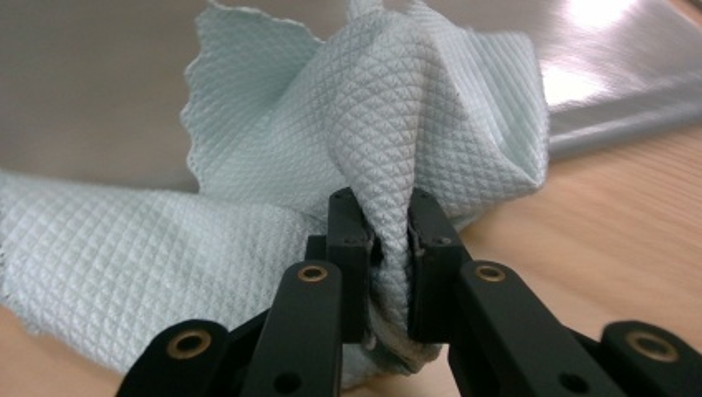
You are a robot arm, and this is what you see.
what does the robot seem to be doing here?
It seems to be picking up or moving a cloth, maybe to wipe or fold it.
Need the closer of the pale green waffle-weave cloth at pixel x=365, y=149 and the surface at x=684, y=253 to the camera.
pale green waffle-weave cloth at pixel x=365, y=149
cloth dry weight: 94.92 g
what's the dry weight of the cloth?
94.92 g
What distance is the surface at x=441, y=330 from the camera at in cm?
7.9
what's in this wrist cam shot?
A black two-jaw gripper is pinching a pale blue-green textured cloth over a light wood surface, with a shiny grey metallic surface behind it.
